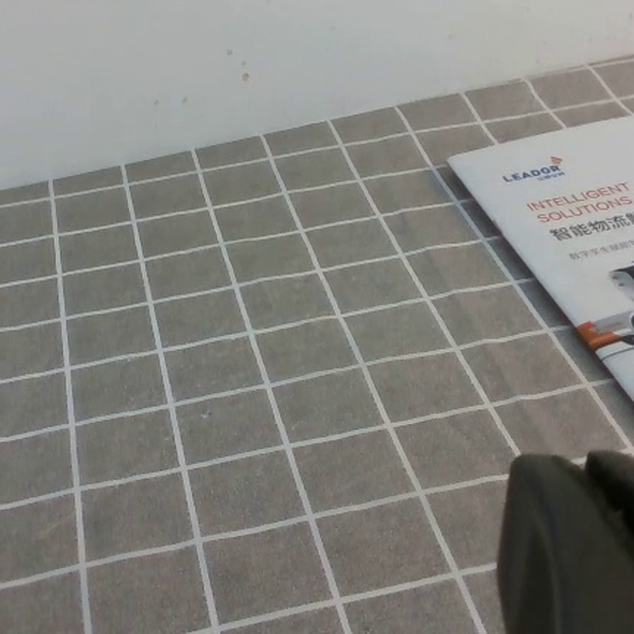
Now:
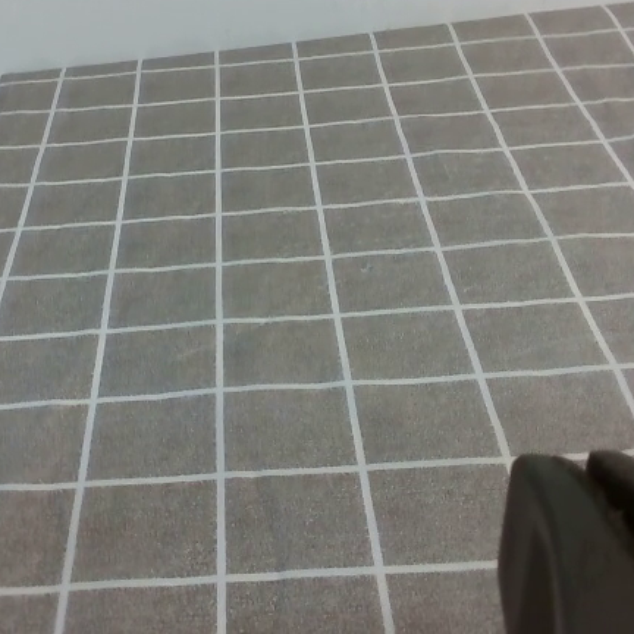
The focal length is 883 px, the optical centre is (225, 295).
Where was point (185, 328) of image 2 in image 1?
[45, 500]
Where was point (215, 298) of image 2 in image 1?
[70, 464]
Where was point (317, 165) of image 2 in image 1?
[155, 303]
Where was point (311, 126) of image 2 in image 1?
[146, 260]
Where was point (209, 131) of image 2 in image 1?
[50, 274]
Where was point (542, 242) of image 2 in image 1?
[354, 370]
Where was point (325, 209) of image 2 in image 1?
[165, 352]
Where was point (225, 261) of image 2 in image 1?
[77, 421]
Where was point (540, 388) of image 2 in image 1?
[361, 523]
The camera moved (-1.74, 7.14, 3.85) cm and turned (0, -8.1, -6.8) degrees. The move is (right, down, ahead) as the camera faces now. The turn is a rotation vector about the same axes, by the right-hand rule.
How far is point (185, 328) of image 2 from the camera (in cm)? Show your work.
Same point in image 1: (45, 500)
Lens distortion: small
With the camera's turn undone = (45, 500) rotated by (0, 8.1, 6.8) degrees = (150, 481)
Parallax in y = 481 - 328 = 153 px
Pixels from centre = 481 - 295 = 186 px
Depth = (focal length * move down - pixels from centre * move ahead) / parallax = (883 * 7.14 - 186 * 3.85) / 153 = (6304.62 - 716.1) / 153 = 5588.52 / 153 = 36.5 cm
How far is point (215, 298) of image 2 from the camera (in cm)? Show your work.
Same point in image 1: (70, 464)
Lens distortion: small
With the camera's turn undone = (70, 464) rotated by (0, 8.1, 6.8) degrees = (178, 449)
Parallax in y = 449 - 298 = 151 px
Pixels from centre = 449 - 295 = 154 px
Depth = (focal length * move down - pixels from centre * move ahead) / parallax = (883 * 7.14 - 154 * 3.85) / 151 = (6304.62 - 592.9) / 151 = 5711.72 / 151 = 37.8 cm
